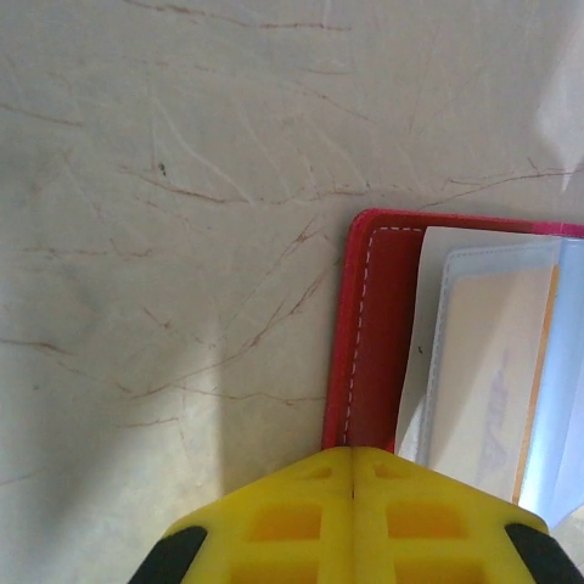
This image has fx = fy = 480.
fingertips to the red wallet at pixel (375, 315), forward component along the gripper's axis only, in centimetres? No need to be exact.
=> 1 centimetre
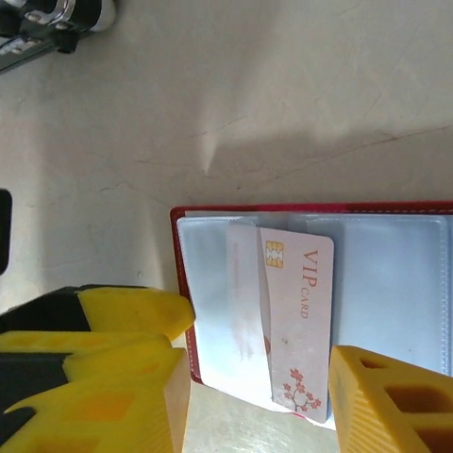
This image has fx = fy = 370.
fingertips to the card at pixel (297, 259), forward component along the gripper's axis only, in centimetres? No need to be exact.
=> 7 centimetres
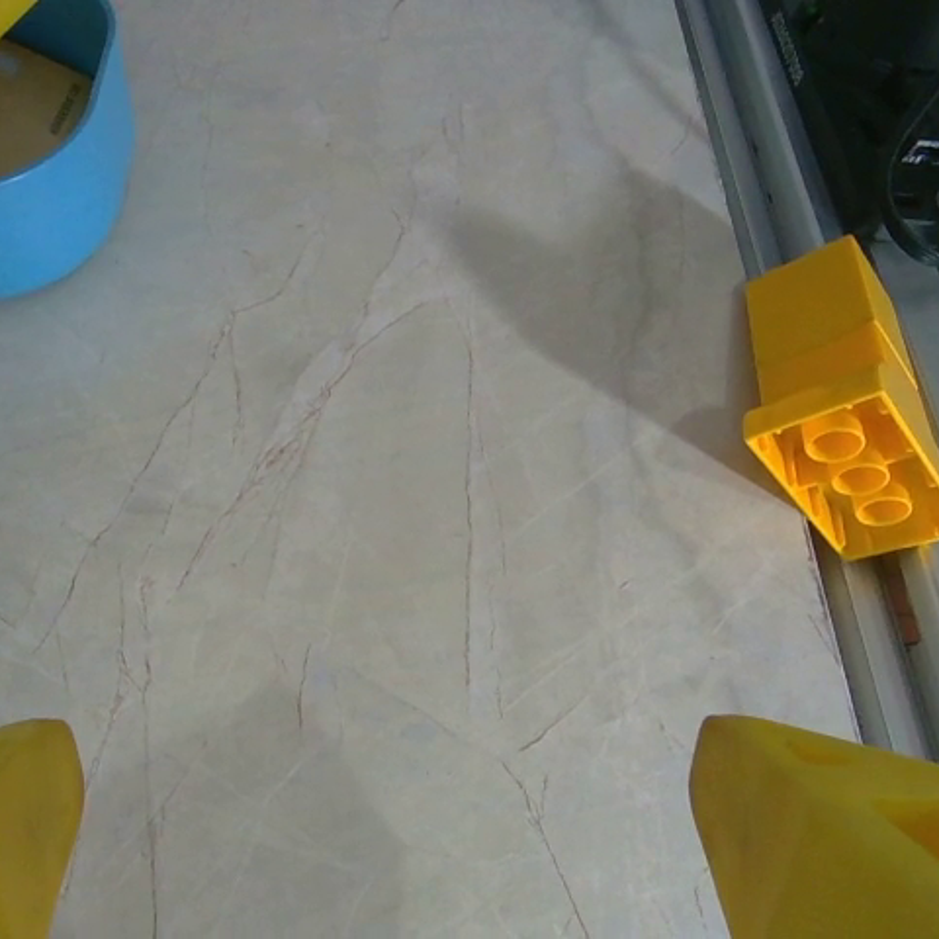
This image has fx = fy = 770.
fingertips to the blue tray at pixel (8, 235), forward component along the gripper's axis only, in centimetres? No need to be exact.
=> 13 centimetres
